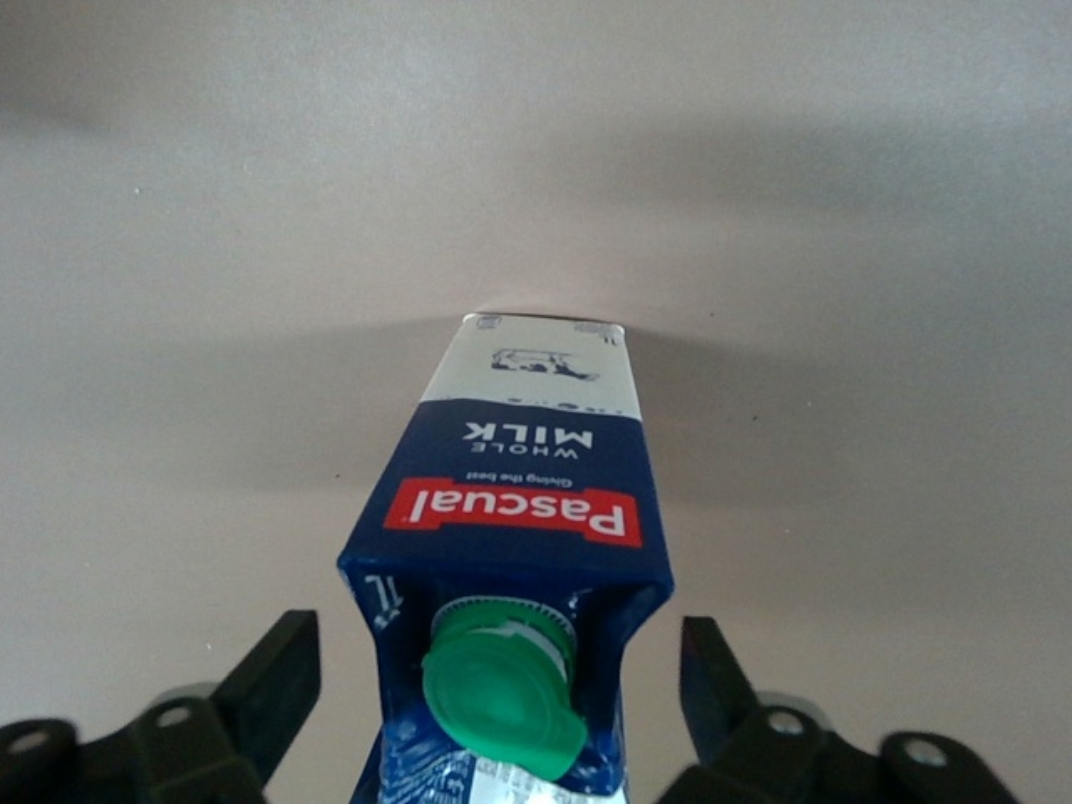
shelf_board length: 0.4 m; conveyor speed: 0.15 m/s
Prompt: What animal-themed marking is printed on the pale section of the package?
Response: A small drawing of a cow is printed on the pale section.

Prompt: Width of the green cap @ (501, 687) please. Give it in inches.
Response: 1.2 inches

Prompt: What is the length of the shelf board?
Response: The shelf board is 0.4 m long.

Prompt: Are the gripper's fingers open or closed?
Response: Open

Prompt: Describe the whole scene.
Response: A mostly blue package with a red brand label stands on a plain, pale surface, seen from above. Two dark gripper fingers reach in from the bottom corners, one on either side of it. Soft shadows fall across the surface.

